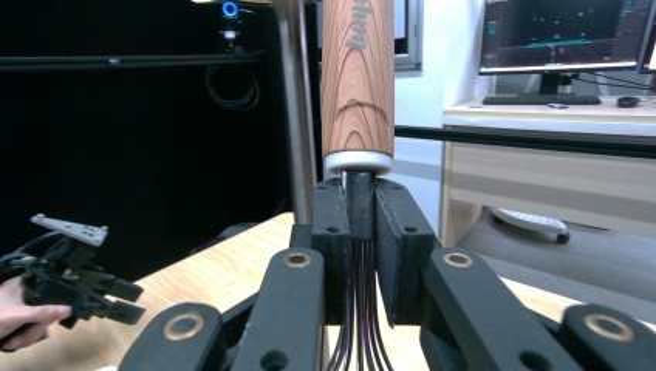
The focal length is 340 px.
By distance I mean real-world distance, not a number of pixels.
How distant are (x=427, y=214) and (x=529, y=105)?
646 millimetres

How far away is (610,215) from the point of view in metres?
1.20

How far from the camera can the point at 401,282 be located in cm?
7.9

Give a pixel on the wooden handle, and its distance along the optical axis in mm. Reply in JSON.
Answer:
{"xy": [356, 85], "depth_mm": 127}

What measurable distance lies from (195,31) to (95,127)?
570mm

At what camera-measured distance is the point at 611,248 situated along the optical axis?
1.66 metres

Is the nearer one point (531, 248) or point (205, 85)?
point (205, 85)

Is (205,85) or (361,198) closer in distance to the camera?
(361,198)

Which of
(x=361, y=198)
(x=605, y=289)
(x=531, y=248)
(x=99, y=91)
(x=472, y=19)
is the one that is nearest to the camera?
(x=361, y=198)

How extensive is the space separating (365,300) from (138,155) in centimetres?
156.0

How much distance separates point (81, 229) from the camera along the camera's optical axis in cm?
40.4

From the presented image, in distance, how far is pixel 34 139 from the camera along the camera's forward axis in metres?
1.14

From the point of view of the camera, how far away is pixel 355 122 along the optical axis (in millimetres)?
122

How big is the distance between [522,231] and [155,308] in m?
1.92

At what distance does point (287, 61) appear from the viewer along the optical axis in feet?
0.68

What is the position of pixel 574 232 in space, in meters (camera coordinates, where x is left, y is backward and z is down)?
(-1.356, -1.827, 0.261)

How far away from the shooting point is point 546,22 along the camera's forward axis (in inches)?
57.52

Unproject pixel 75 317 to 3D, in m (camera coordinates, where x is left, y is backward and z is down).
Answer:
(0.302, -0.399, 0.159)
